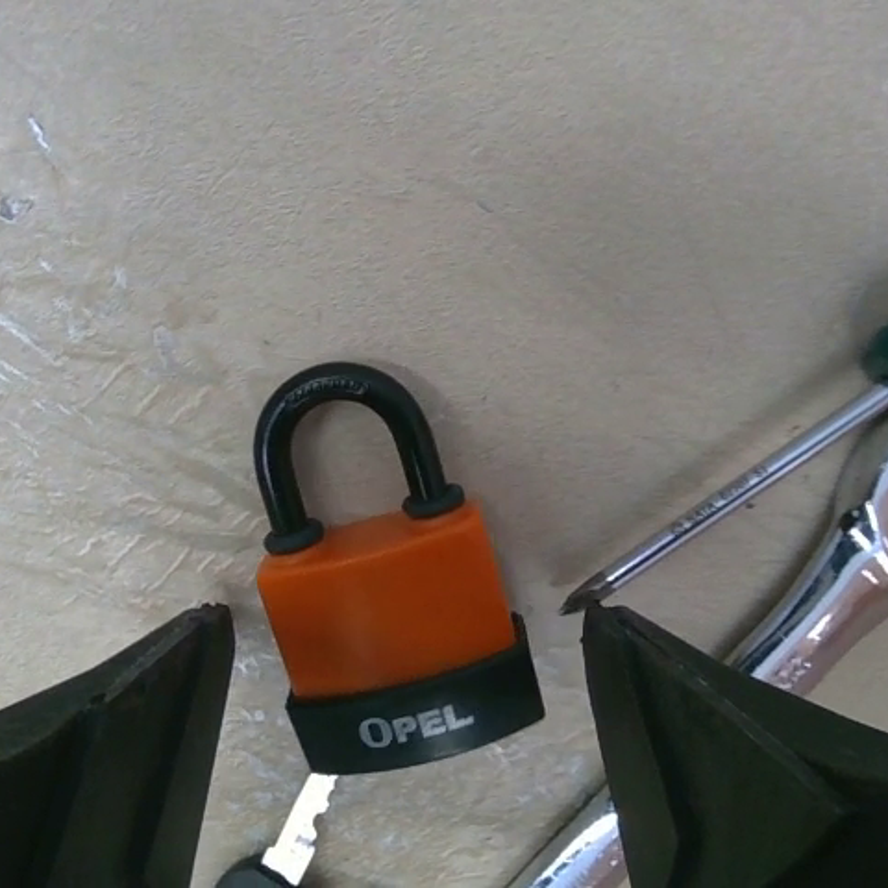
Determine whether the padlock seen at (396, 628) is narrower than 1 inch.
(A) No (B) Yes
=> A
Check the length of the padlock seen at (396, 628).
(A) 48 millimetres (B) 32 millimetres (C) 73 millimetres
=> C
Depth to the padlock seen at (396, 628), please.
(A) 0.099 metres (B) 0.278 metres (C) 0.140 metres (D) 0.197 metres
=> C
